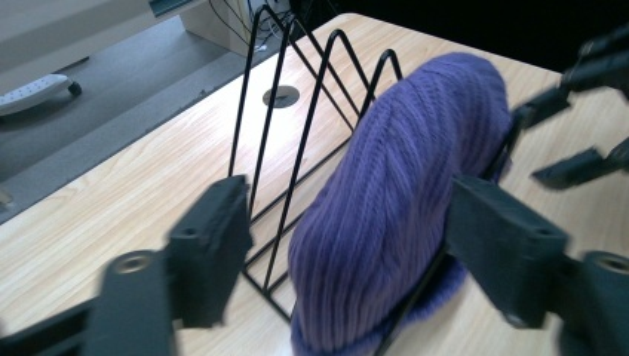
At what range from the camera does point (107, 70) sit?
1631 millimetres

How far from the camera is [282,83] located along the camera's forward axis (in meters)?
0.444

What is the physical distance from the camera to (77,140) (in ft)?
4.308

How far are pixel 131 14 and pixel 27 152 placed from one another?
71.4cm

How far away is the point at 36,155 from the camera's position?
1275 millimetres

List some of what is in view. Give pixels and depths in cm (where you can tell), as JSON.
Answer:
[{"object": "rack", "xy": [297, 95], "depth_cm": 42.4}, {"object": "beanie", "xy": [401, 200]}]

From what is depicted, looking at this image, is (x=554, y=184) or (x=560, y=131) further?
(x=560, y=131)

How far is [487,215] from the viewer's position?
8.0cm

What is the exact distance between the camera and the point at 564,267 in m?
0.067

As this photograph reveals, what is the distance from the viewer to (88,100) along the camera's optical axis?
4.850ft

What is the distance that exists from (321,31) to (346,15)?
0.066m

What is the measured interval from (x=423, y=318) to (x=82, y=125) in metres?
1.604

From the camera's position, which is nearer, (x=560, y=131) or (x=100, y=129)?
(x=560, y=131)

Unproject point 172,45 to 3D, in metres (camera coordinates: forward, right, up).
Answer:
(1.738, -0.771, 0.723)

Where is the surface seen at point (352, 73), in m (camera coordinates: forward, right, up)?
(0.447, 0.052, 0.146)

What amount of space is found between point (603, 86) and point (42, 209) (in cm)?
50.3

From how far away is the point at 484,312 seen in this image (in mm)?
242

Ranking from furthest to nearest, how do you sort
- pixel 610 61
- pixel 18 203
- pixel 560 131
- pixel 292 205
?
pixel 18 203 → pixel 560 131 → pixel 292 205 → pixel 610 61
